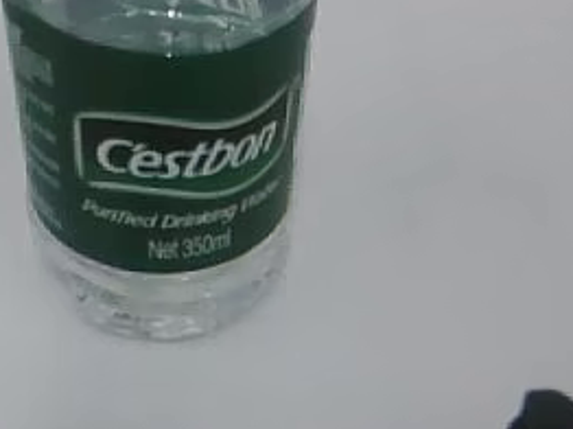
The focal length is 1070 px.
### Quick one: depth of the bottle seen at (x=160, y=138) (cm)?
Its depth is about 19.1 cm.

### Which has the larger distance to the camera, the point at (x=335, y=66) or the point at (x=477, y=257)?
The point at (x=335, y=66) is more distant.

### Does the point at (x=158, y=370) fall at a range of less than 10 cm from the camera?
No.

### The point at (x=31, y=368) — depth (cm)?
Close to 22.5 cm.

### If you stretched a string from the bottle seen at (x=160, y=138) straight to the point at (x=151, y=421), how long would it be (cm)?
6.2 cm or so.

